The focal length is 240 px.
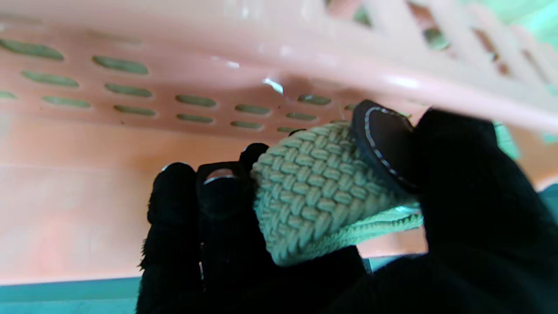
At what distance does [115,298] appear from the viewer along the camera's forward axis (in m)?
0.338

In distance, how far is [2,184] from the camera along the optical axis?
10.4cm

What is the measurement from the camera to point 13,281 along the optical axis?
97 millimetres

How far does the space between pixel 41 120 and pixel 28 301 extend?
1.362 feet

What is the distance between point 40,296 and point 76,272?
1.293 ft

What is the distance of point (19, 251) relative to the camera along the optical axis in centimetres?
9.9

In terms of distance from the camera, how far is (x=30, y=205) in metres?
0.106

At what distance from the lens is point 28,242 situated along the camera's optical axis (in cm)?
10.1

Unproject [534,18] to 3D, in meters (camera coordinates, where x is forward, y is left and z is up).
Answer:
(0.087, -0.096, 0.052)

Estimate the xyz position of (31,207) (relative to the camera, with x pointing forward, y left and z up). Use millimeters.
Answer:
(105, 112, -23)

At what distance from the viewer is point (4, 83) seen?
0.097 meters

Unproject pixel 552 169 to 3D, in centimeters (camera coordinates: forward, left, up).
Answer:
(9.8, -11.6, -0.5)

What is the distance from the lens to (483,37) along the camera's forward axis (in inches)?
2.72

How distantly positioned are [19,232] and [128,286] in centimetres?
31.1

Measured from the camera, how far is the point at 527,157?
0.346 feet

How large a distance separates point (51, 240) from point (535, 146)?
8.60 inches

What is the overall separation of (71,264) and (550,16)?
0.219m
